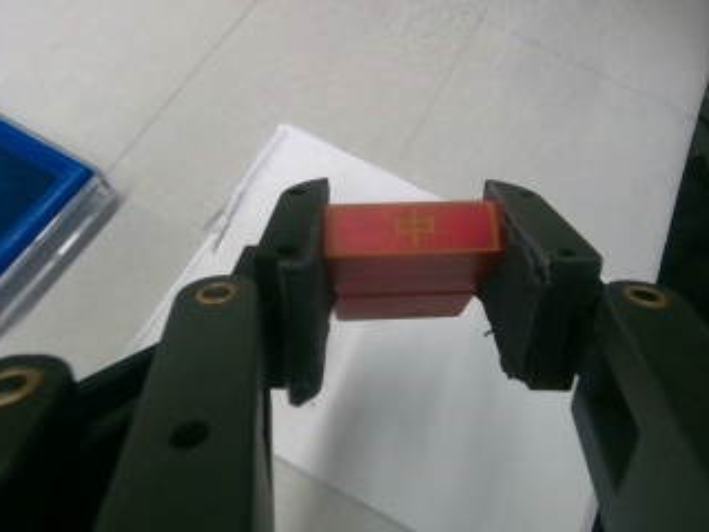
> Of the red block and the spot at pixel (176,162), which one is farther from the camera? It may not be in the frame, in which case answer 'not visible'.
It would be the spot at pixel (176,162).
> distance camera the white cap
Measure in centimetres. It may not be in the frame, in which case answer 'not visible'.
not visible
